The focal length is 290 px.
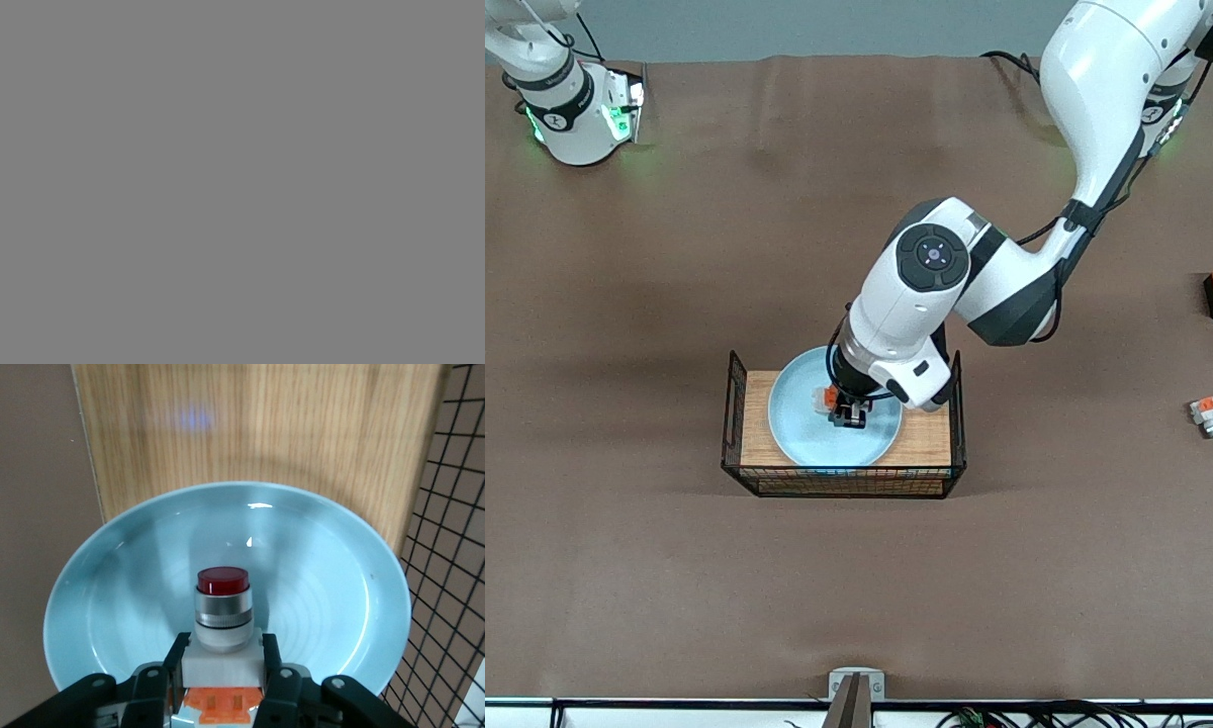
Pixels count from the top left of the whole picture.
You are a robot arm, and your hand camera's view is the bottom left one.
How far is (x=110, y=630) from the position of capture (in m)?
0.153

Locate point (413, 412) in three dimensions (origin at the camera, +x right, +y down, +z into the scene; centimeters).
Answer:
(7.4, -6.0, 12.8)

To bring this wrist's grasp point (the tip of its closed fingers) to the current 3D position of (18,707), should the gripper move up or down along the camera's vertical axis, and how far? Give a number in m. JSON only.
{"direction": "down", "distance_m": 0.146}

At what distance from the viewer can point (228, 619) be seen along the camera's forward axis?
0.414ft

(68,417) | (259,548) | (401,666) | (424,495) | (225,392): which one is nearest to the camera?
(225,392)

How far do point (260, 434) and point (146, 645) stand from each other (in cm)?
12.5

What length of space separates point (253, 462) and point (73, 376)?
0.077 m

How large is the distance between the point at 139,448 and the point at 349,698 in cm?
12.5

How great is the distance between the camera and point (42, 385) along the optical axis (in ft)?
0.786

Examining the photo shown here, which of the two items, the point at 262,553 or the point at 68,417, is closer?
the point at 262,553

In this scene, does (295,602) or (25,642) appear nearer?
(295,602)

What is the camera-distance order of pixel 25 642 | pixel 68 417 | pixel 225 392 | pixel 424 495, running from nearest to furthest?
pixel 225 392, pixel 68 417, pixel 424 495, pixel 25 642

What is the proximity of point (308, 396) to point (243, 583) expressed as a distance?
0.274 ft

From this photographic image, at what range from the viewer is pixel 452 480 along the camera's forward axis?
0.312 meters

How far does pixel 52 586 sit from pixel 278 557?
28.4 cm

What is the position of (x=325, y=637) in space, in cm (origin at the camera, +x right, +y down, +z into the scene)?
(4.7, 5.1, 17.1)

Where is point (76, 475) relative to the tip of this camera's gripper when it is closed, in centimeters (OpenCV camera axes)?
(-14.7, -13.1, 10.7)

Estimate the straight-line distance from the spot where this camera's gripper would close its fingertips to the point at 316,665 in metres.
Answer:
0.056

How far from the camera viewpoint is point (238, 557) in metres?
0.148

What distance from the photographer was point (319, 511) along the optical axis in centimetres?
13.0

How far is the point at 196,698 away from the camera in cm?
13.2

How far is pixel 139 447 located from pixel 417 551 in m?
0.339

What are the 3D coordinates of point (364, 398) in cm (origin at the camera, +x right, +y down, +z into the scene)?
(5.1, -6.4, 12.4)

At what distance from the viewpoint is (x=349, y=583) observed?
0.507 ft

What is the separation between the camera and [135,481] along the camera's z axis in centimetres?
12.8

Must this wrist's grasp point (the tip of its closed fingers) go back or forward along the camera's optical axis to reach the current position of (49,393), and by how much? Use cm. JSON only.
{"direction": "forward", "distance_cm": 7.8}

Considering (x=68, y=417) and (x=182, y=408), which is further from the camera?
(x=68, y=417)
